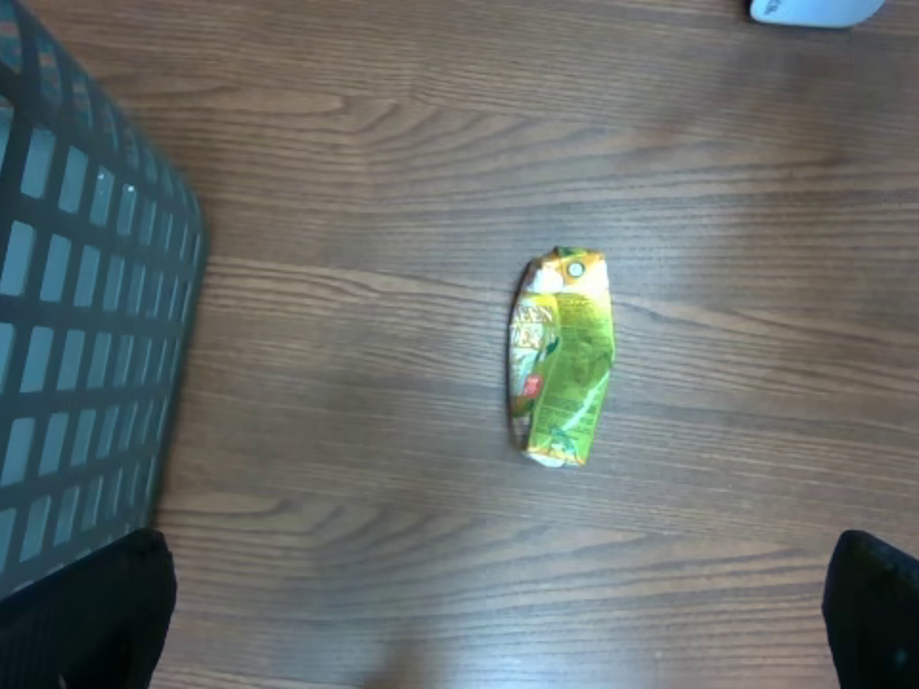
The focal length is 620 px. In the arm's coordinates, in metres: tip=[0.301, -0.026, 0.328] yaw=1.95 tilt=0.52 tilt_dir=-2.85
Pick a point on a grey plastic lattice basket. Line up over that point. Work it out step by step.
Grey plastic lattice basket: pixel (41, 236)
Spot straight below the gripper: (460, 425)
Gap right in the image ~ -0.160 m
Gap up in the image ~ 0.082 m
Image right, in the arm's axes = (cos(yaw), sin(yaw)) = (cos(1.95), sin(1.95)) = (-0.370, 0.929)
Image up, in the arm's axes = (-sin(yaw), cos(yaw)) = (-0.929, -0.370)
Move = gap right * image right + gap up * image up = -0.160 * (-0.370, 0.929) + 0.082 * (-0.929, -0.370) = (-0.017, -0.179) m
Goal = tip + move = (0.301, -0.026) + (-0.017, -0.179) = (0.284, -0.205) m
Length of the move = sqrt((-0.017)**2 + (-0.179)**2) = 0.180 m
Lined up before the move (within 0.02 m)? 0.180 >= 0.02, so no
